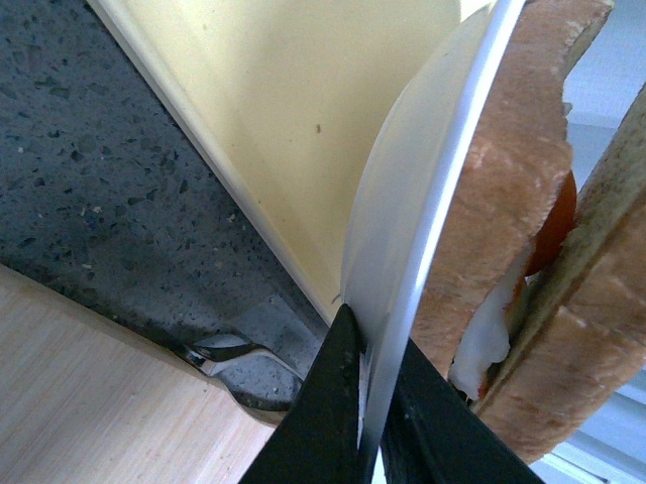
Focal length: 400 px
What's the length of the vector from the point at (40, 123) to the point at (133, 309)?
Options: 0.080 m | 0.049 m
0.049 m
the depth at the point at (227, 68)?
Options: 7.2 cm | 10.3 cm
10.3 cm
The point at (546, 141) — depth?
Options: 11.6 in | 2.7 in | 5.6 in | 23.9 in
2.7 in
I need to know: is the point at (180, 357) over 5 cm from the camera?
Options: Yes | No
Yes
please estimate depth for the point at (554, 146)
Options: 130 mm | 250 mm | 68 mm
68 mm
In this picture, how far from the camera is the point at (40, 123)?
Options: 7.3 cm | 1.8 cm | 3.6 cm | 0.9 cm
7.3 cm
